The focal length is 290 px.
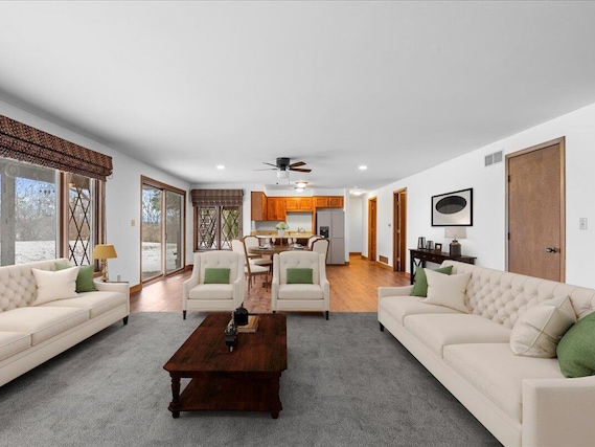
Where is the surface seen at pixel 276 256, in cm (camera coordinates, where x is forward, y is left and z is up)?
(427, 32, -49)

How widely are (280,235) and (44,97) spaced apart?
182 inches

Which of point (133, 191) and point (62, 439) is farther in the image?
point (133, 191)

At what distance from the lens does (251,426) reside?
70.5 inches

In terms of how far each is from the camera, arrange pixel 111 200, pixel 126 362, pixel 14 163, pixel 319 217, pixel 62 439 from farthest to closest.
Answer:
pixel 319 217
pixel 111 200
pixel 14 163
pixel 126 362
pixel 62 439

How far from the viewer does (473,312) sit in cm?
284

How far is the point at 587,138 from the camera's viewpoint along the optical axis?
10.4 feet

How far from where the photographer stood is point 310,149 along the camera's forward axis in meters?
4.74

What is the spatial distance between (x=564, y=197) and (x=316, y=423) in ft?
11.9

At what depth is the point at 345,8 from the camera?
1692 millimetres

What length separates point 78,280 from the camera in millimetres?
3248

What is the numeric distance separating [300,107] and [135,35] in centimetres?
164

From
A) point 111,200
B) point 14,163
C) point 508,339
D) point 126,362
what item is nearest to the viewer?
point 508,339

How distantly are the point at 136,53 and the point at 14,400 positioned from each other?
2.63m

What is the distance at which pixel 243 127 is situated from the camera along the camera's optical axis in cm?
365

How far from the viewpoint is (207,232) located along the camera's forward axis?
834 centimetres

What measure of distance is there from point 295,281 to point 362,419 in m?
2.30

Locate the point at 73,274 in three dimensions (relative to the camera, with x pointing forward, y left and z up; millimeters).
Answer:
(3100, 2471, -564)

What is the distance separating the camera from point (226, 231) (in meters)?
8.43

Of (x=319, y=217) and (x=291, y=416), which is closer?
(x=291, y=416)

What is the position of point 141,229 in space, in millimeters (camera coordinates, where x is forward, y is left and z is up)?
(5623, 3089, -122)

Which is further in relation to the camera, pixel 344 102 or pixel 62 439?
pixel 344 102

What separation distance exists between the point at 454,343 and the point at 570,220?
240cm
